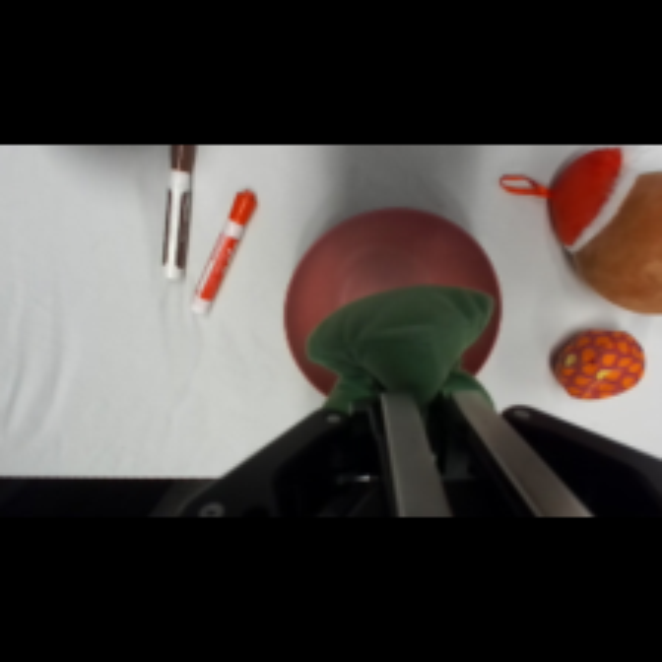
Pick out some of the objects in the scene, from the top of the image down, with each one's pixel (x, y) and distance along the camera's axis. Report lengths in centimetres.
- brown plush toy: [607, 205]; 26.7 cm
- orange marker: [243, 208]; 31.2 cm
- brown marker: [175, 243]; 32.2 cm
- red bowl: [373, 252]; 32.0 cm
- orange patterned ball: [595, 364]; 31.6 cm

